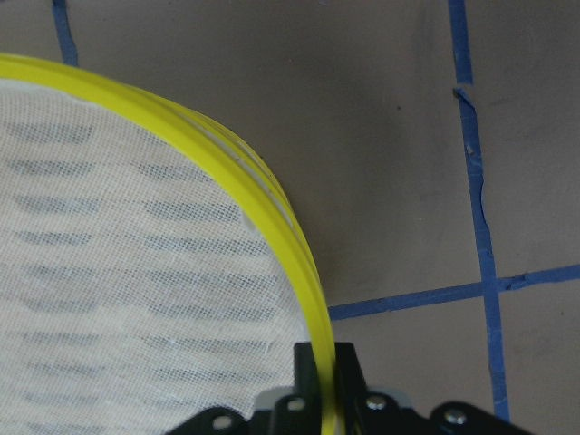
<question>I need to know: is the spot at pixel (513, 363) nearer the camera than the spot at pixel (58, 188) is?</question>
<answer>no</answer>
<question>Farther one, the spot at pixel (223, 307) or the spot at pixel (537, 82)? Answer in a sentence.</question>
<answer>Comparing the spot at pixel (223, 307) with the spot at pixel (537, 82), the object at greater depth is the spot at pixel (537, 82).</answer>
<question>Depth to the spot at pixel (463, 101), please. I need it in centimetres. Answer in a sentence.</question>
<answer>The photo places the spot at pixel (463, 101) at a depth of 26.7 centimeters.</answer>
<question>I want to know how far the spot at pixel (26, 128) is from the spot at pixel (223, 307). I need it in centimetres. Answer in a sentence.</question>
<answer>The spot at pixel (26, 128) and the spot at pixel (223, 307) are 9.6 centimeters apart.</answer>
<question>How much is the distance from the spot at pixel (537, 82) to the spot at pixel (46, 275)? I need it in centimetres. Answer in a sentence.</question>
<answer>From the spot at pixel (537, 82) to the spot at pixel (46, 275) it is 29.2 centimeters.</answer>
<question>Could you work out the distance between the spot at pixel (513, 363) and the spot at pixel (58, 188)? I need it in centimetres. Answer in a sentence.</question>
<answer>distance from the spot at pixel (513, 363) to the spot at pixel (58, 188) is roughly 29.7 centimeters</answer>
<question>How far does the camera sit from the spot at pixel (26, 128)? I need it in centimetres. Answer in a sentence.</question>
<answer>From where the picture was taken, the spot at pixel (26, 128) is about 14.8 centimeters away.</answer>
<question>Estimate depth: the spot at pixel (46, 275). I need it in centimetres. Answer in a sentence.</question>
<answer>The estimated depth of the spot at pixel (46, 275) from the camera is 16.8 centimeters.</answer>
